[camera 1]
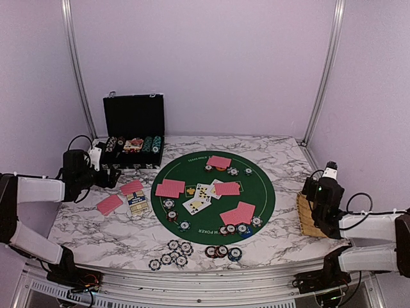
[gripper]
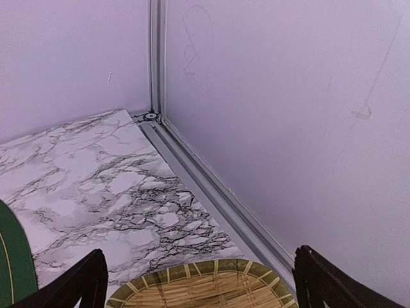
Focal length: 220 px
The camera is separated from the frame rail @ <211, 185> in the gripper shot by 377 millimetres.
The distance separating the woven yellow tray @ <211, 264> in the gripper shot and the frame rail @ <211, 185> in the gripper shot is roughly 189 millimetres.
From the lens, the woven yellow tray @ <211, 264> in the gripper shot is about 195 millimetres away.
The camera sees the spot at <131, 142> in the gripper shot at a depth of 404 millimetres.
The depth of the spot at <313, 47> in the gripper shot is 174 millimetres.
